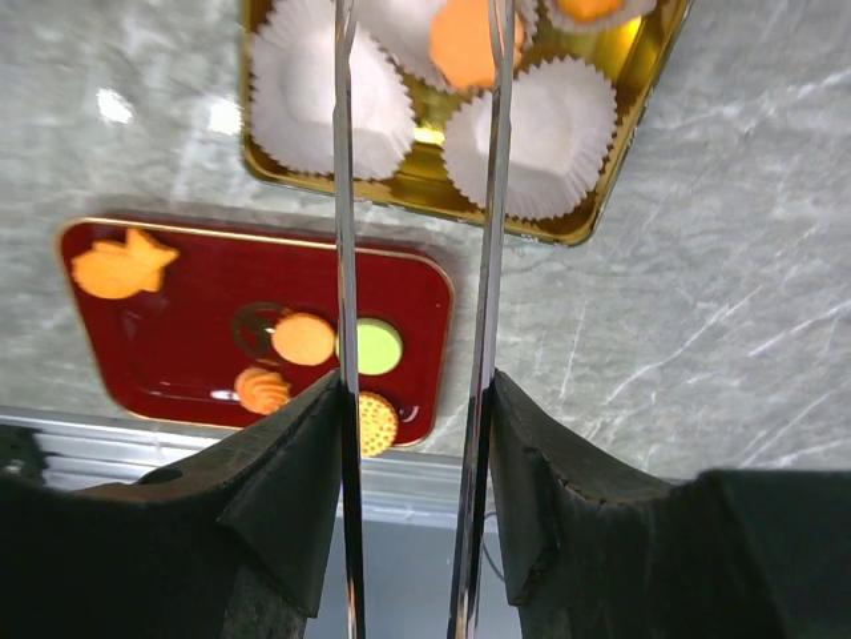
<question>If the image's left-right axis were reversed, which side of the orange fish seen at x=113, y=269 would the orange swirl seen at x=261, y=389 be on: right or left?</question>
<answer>left</answer>
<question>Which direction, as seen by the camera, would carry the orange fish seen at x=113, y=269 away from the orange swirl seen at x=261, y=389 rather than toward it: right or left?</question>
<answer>left</answer>
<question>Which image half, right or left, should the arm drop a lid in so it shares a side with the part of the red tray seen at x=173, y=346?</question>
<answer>left</answer>
